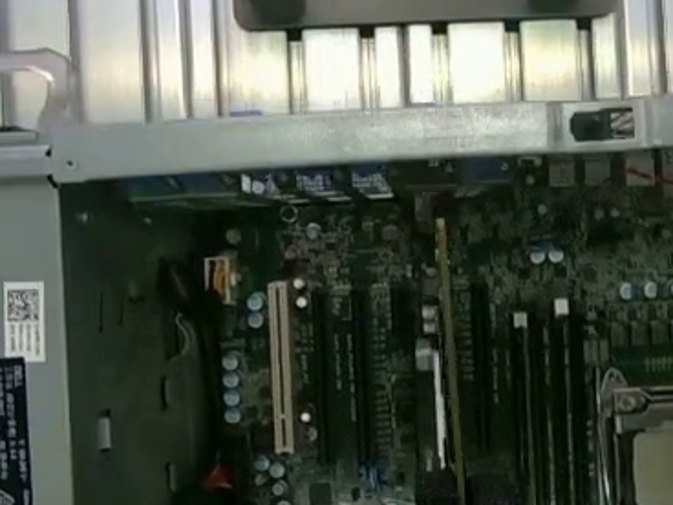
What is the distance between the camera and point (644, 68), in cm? 37.4 cm
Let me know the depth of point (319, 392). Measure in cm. 37.4 cm
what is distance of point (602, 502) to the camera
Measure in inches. 14.3 in
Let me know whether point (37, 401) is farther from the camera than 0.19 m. yes
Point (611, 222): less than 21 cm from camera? no
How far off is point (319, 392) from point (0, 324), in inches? 6.7 in
